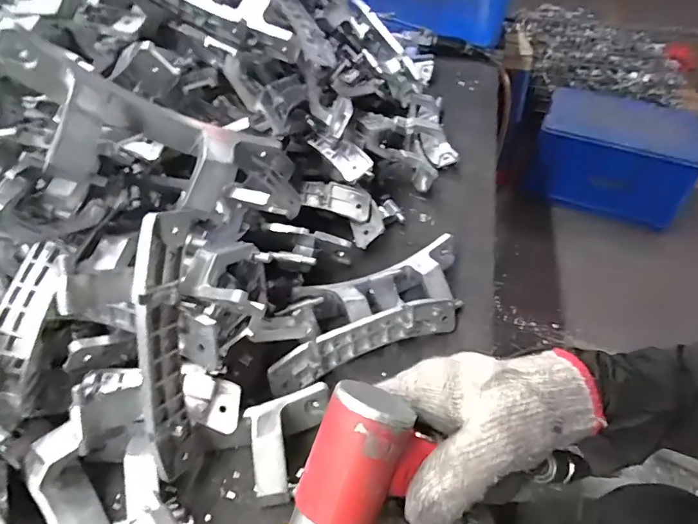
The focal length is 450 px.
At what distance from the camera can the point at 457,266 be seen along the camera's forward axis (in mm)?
431

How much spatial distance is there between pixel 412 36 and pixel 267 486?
723mm

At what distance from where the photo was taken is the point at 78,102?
228mm

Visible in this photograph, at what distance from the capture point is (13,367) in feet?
0.826

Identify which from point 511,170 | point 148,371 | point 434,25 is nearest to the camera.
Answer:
point 148,371

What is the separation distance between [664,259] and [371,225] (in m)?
1.617

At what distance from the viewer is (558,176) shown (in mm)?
1693

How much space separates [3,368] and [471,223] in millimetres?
398

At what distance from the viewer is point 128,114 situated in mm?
262

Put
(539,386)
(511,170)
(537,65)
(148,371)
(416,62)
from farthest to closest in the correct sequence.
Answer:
(537,65)
(511,170)
(416,62)
(539,386)
(148,371)

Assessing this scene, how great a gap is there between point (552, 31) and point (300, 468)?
2474mm

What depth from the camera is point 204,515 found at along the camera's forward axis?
0.879 feet

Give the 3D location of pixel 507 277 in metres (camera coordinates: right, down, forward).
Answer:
(0.537, 0.051, 1.522)

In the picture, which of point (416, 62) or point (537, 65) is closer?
point (416, 62)

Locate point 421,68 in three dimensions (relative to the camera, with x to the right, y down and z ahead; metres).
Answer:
(0.110, -0.291, 0.680)

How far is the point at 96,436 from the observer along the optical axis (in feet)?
0.827

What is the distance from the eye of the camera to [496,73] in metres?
0.742

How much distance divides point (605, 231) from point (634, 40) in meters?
1.258

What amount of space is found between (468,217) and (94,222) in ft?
1.131

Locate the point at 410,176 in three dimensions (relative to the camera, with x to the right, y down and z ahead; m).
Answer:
(0.071, -0.098, 0.515)

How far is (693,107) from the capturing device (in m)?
2.138

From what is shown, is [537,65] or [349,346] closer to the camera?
[349,346]

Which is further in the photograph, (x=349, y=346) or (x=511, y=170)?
(x=511, y=170)
